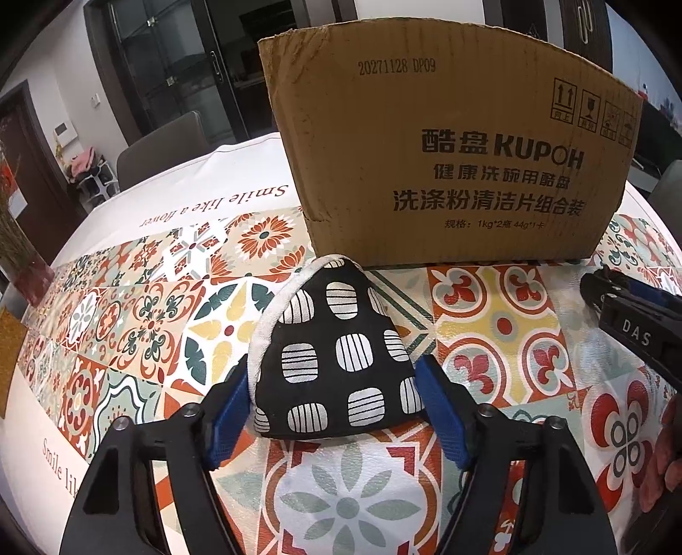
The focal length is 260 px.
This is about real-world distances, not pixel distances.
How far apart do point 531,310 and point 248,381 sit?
17.0 centimetres

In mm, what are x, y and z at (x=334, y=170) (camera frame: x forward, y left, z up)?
(120, 2, 59)

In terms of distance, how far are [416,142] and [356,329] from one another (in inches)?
3.58

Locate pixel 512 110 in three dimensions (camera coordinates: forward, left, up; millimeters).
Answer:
(80, -82, 84)

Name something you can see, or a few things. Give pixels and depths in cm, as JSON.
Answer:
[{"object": "tiled runner", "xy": [141, 316], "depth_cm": 19.9}, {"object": "brown cardboard box", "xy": [452, 150], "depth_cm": 10.4}]

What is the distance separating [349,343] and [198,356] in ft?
0.387

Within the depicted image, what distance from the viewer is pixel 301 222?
23.3 centimetres

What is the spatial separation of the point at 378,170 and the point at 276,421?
4.83 inches

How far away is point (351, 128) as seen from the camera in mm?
102

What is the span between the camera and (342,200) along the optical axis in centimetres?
13.5

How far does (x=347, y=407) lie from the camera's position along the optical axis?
0.097 metres

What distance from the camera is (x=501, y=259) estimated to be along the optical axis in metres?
0.160

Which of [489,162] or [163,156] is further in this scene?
[163,156]

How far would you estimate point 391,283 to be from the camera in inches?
6.77

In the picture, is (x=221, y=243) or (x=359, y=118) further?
(x=221, y=243)

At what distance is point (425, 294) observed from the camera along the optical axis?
0.531ft

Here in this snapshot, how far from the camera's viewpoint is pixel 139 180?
552 mm

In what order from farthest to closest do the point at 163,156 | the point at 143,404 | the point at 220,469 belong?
the point at 163,156
the point at 143,404
the point at 220,469
